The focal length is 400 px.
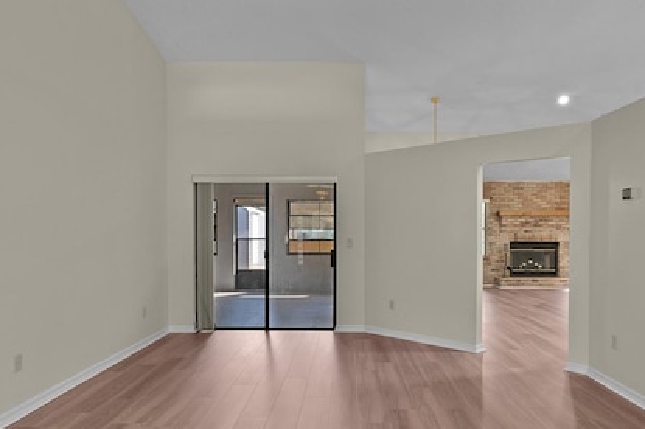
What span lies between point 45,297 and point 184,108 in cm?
301

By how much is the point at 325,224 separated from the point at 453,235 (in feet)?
5.97

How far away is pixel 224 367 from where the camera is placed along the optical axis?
3.82 m

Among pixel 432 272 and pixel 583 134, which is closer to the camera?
pixel 583 134

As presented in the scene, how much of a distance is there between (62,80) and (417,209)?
3651 mm

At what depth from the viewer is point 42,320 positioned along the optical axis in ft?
10.5

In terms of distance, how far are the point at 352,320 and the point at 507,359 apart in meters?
1.99

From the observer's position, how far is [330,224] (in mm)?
5485

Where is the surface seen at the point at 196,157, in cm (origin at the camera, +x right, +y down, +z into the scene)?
(-161, -72, 541)

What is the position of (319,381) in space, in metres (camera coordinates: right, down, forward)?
(-0.01, 1.47, 3.37)

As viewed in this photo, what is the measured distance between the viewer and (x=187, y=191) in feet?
17.7

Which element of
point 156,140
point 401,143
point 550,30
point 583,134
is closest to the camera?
point 583,134

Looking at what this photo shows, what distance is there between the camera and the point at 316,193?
5465mm

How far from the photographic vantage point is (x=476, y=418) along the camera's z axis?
8.42ft

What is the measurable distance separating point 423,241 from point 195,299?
3059 mm

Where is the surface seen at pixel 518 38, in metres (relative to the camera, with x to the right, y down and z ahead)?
(2.27, -2.01, 4.51)

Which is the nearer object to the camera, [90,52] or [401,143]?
[90,52]

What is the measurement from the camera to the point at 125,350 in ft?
13.9

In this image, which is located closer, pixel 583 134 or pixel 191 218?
pixel 583 134

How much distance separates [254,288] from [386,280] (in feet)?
11.6

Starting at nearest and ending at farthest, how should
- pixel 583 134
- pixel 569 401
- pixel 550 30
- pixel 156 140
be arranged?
pixel 569 401 < pixel 583 134 < pixel 550 30 < pixel 156 140

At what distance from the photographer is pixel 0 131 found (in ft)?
9.64

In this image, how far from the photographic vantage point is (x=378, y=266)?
5062 millimetres
